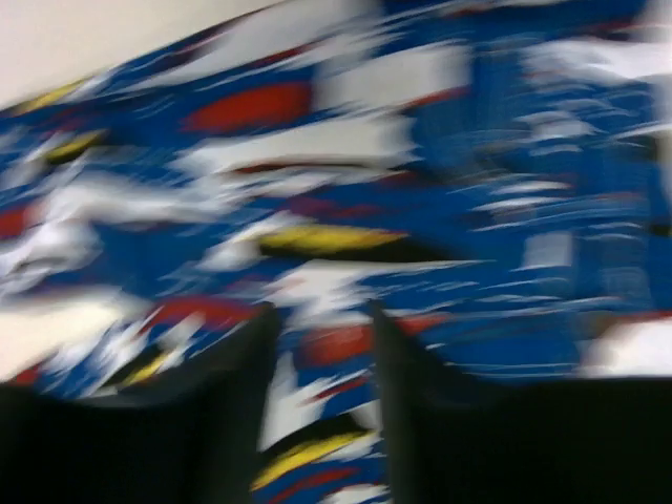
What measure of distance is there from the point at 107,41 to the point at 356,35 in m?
0.245

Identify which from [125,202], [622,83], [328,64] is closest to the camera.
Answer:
[622,83]

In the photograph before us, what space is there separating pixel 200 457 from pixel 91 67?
0.423 m

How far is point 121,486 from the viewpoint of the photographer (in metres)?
0.049

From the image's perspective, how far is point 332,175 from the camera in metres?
0.288

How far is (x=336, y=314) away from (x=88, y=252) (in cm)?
23.0

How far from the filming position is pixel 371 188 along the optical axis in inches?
10.98

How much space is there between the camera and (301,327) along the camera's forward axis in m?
0.290

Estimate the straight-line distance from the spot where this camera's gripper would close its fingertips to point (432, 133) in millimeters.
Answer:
166

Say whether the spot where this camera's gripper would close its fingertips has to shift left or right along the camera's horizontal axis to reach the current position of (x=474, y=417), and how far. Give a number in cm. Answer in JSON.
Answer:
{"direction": "right", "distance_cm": 1.9}

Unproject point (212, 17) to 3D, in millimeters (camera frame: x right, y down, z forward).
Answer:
(-101, -192, 332)

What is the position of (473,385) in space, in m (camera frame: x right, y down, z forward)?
(0.025, 0.024, 0.077)

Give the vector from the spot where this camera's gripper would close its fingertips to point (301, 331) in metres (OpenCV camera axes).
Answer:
(-0.020, 0.034, 0.141)

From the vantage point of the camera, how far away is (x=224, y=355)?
0.313 feet

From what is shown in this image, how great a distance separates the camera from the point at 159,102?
13.22 inches

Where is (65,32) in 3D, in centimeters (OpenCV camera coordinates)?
(-26.7, -21.8, 40.1)

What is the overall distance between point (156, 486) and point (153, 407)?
12 mm

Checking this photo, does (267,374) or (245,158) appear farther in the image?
(245,158)

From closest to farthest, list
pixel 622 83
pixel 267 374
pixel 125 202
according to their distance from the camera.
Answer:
pixel 267 374 → pixel 622 83 → pixel 125 202

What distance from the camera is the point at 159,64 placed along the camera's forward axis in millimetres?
341

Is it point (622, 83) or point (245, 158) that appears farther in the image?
point (245, 158)

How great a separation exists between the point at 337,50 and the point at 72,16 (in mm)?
295

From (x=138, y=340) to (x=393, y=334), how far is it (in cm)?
29.2

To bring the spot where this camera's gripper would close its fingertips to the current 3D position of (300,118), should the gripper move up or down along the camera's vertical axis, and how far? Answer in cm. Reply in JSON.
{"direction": "up", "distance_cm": 11.7}

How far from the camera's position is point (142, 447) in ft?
0.166

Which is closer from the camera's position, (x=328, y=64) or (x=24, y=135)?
(x=328, y=64)

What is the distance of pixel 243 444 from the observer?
0.306 ft
